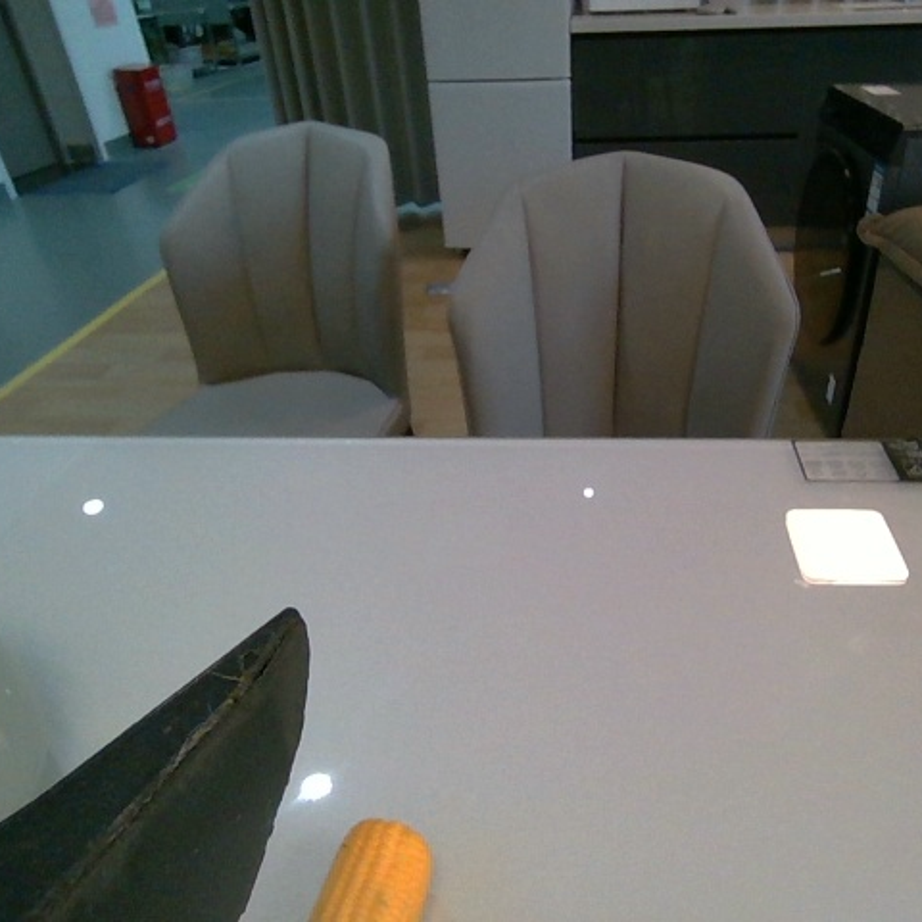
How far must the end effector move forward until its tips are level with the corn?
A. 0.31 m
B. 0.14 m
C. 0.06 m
B

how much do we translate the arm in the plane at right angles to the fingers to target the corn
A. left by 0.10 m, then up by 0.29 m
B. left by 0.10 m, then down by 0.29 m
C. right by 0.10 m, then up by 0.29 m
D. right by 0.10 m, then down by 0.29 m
B

